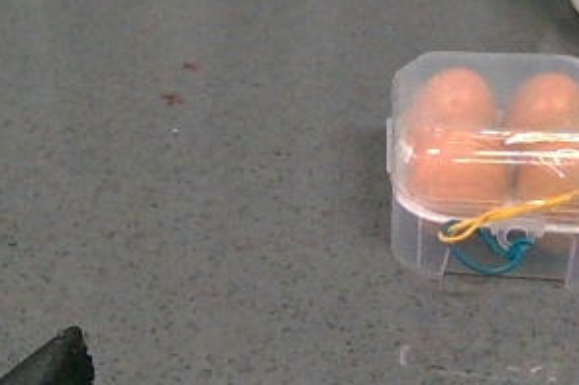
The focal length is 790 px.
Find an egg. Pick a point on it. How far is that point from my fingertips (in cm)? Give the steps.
Where the fingertips would meet: pixel (404, 358), depth ≈ 10.2 cm
Egg: pixel (458, 169), depth ≈ 31.1 cm
Forward = object depth − fingertip depth = 31.1 − 10.2 = 20.9 cm
Right of the fingertips ≈ 4.0 cm
Down from the fingertips ≈ -3.0 cm
Distance = √(forward² + right² + down²) = √(20.9² + 4.0² + (-3.0)²) = 21.5 cm
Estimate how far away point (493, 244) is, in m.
0.314
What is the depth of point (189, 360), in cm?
28.7
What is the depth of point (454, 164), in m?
0.311
